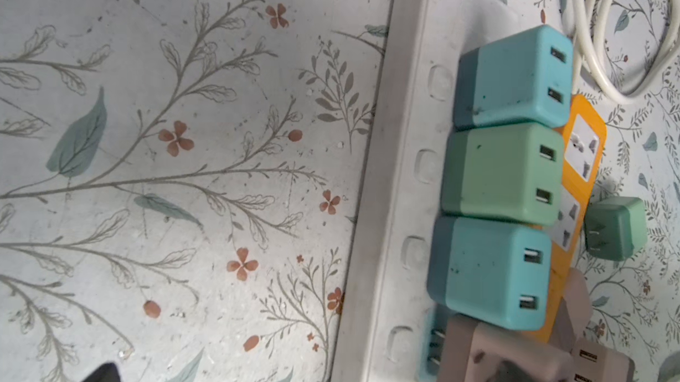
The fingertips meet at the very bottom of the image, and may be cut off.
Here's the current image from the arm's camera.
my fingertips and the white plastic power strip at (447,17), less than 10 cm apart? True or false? False.
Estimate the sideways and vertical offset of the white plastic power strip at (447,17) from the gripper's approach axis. Right by 7.6 cm / up by 6.6 cm.
